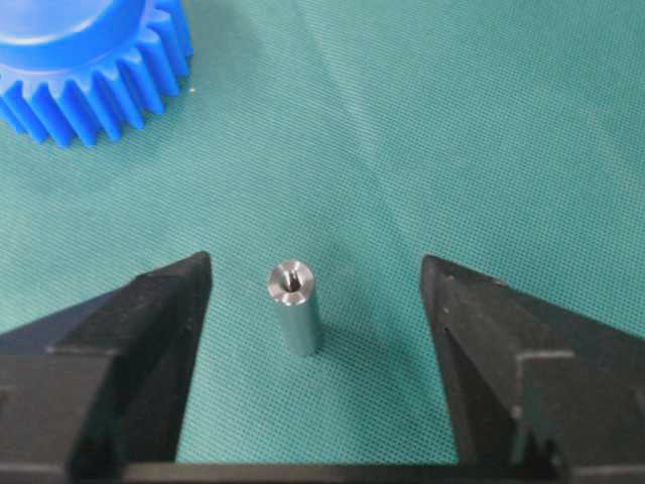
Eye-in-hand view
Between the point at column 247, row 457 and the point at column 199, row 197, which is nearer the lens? point at column 247, row 457
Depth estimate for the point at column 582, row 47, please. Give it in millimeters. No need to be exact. 248
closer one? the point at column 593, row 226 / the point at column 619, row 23 point at column 593, row 226
